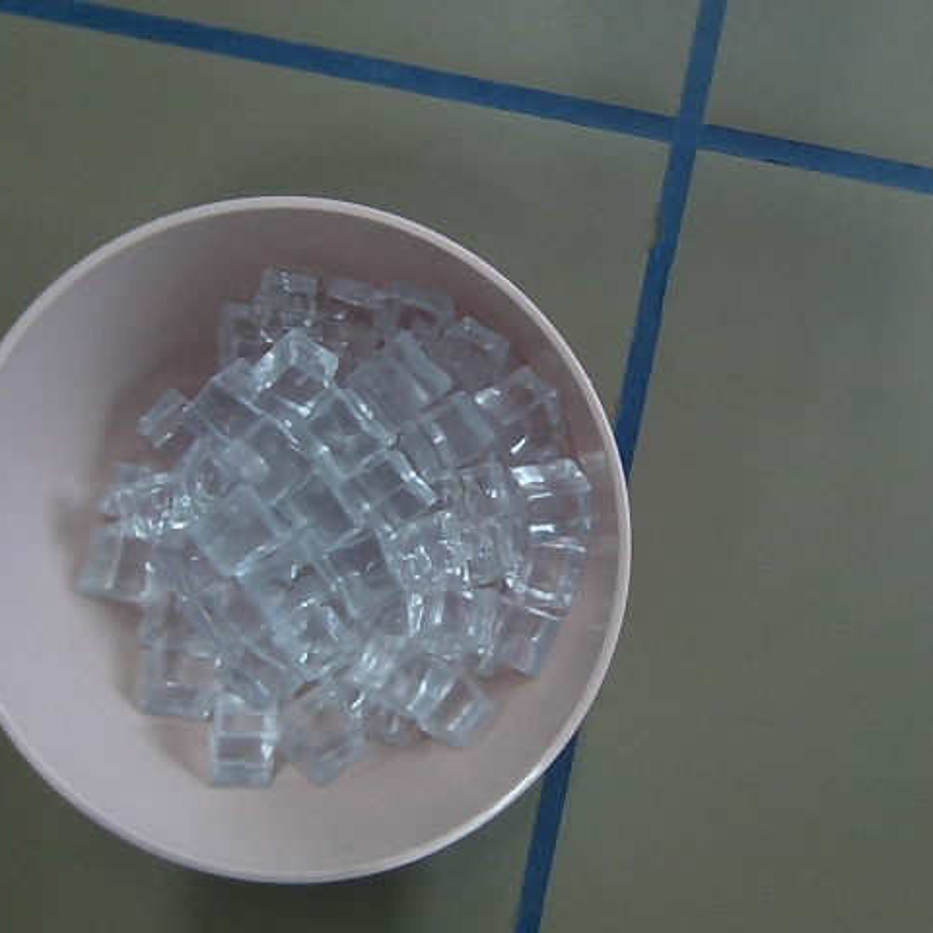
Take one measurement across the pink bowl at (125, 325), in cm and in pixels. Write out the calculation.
Real size ≈ 20.1 cm
Edges: (289, 197), (289, 881)
Apparent size = 881 − 197 = 684 px
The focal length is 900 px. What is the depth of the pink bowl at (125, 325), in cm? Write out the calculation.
Depth = focal length × real size ÷ apparent size = 900 × 20.1 ÷ 684 = 26.4 cm
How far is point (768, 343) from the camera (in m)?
0.354
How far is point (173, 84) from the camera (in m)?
0.351
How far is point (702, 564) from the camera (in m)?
0.358
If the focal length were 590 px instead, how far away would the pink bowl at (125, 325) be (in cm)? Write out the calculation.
Depth = focal length × real size ÷ apparent size = 590 × 20.1 ÷ 684 = 17.3 cm
